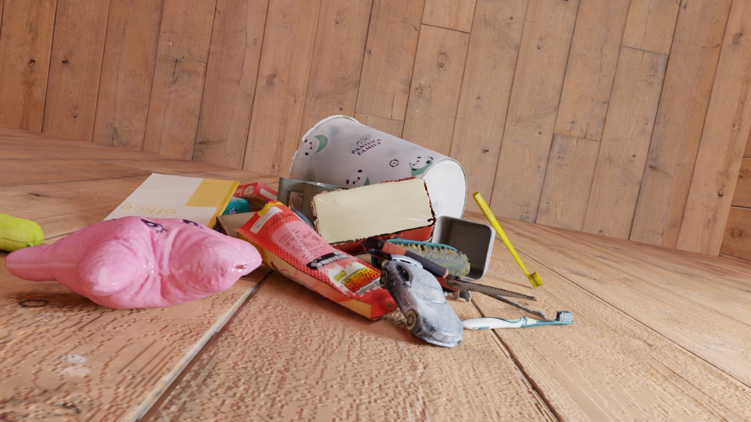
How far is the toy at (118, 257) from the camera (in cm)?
44.9
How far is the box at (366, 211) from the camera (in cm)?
76.5
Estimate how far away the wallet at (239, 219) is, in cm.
72.5
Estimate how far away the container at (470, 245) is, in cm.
88.2
